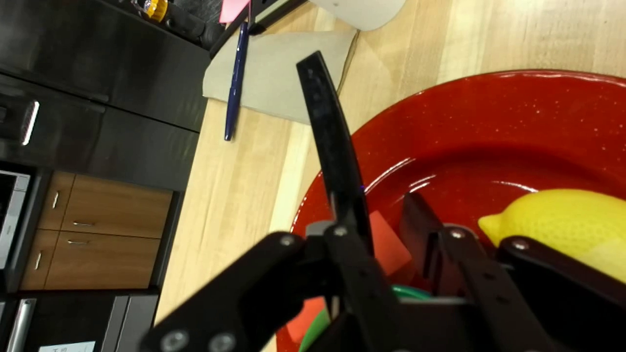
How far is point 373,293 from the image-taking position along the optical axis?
88mm

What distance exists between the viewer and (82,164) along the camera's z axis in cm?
197.9

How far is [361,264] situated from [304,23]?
30.0cm

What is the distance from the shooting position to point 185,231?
0.419 m

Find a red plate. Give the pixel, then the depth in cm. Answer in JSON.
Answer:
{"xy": [489, 112], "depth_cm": 18.8}

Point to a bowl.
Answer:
(317, 330)

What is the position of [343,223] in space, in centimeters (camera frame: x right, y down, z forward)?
(1.1, 1.8, 13.2)

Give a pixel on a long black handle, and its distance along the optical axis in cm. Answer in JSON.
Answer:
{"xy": [325, 126], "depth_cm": 16.2}

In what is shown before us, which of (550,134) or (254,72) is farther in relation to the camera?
(254,72)

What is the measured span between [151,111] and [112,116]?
0.730 feet

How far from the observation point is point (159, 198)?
2.382 metres

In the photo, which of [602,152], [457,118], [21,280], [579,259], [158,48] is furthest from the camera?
[158,48]

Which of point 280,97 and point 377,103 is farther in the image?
point 280,97

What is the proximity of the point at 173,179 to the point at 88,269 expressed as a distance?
2.343ft

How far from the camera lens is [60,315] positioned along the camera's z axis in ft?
6.628

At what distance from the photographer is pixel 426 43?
24.1cm

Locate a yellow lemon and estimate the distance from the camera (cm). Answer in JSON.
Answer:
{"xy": [562, 225], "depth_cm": 12.7}

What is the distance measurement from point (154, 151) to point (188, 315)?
2.373 m

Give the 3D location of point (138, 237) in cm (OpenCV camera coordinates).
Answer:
(-112.7, 39.9, 230.9)

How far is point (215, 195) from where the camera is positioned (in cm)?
39.0

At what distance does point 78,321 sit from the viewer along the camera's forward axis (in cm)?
208.8
